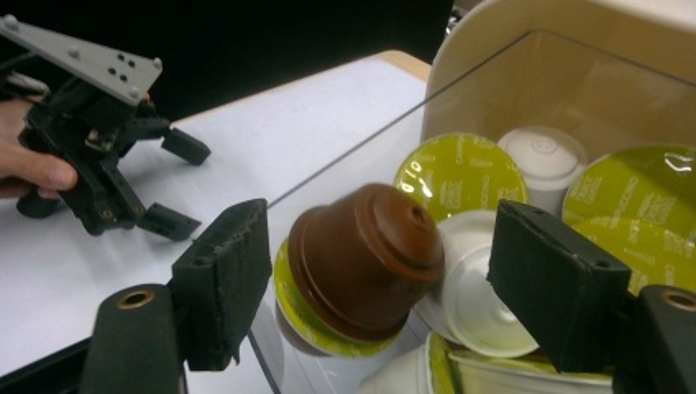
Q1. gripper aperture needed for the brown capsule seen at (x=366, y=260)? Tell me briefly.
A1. 4.5 centimeters

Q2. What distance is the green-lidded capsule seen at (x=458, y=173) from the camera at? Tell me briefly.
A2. 14.0 centimeters, roughly.

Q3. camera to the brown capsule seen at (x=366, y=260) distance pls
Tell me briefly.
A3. Maybe 9.7 centimeters.

